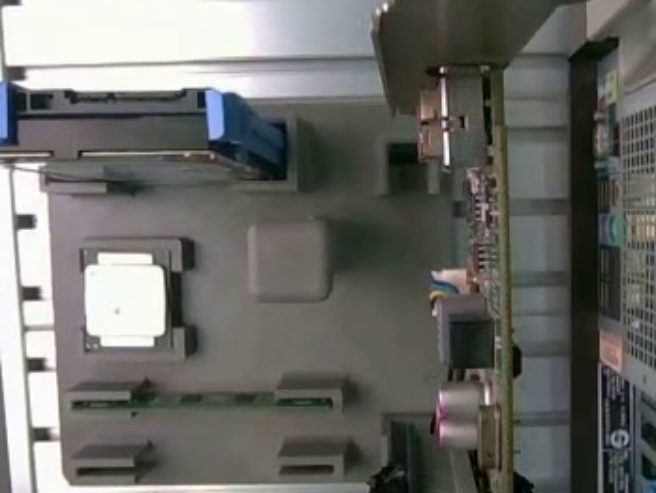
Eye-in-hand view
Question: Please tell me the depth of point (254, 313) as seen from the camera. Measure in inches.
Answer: About 16.2 inches from the camera.

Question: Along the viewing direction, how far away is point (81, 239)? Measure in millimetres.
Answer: 415 millimetres from the camera.

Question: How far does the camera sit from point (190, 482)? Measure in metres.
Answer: It's roughly 0.416 metres from the lens.

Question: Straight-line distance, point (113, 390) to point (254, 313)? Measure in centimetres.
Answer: Straight line: 8.2 centimetres.

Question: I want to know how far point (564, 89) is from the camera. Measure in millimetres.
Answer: Maybe 393 millimetres.

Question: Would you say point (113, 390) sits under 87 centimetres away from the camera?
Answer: yes

